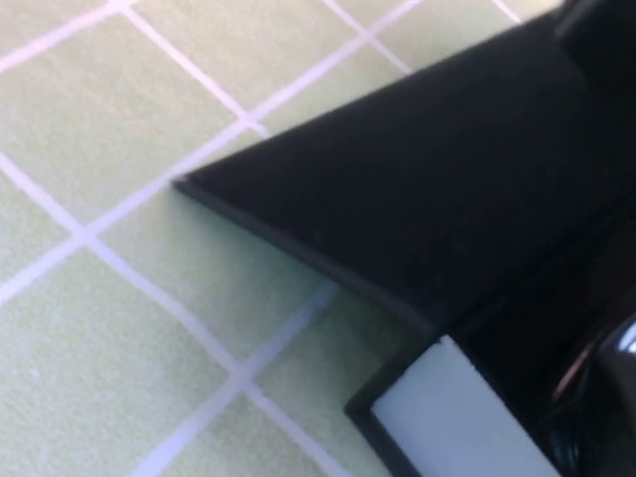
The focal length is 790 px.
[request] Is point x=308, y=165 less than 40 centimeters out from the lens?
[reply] Yep
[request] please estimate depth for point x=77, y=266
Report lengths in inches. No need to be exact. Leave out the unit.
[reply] 6
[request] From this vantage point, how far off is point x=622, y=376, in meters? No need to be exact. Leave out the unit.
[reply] 0.10
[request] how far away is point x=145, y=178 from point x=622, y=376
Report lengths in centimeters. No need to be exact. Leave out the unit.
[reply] 10
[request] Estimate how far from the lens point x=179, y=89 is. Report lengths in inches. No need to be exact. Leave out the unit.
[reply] 7
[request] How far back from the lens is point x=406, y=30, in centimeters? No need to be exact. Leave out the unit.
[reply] 21
